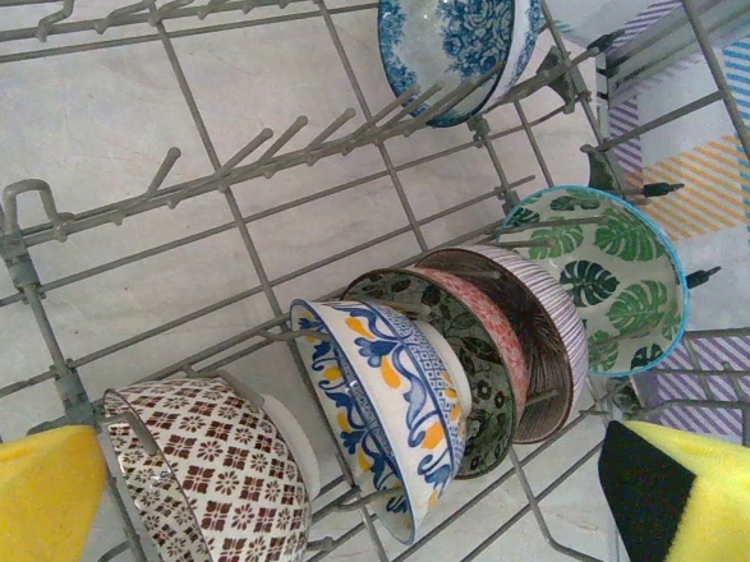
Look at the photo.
Please indicate whether the robot's gripper is to the left or right of the blue-and-white bowl located at column 389, row 396 in the image.
Answer:
left
Will the fingertips go beyond the blue-patterned bowl located at column 459, row 13 if the gripper is pushed forward 60 centimetres? Reply YES or NO.
Answer:
YES
Could you check whether the gripper is right or left of the blue-patterned bowl located at column 459, row 13 in this image?
Answer:
left
If the gripper moves 3 centimetres forward, will its fingertips undershoot the blue-and-white bowl located at column 389, row 396? Reply YES or NO.
Answer:
YES
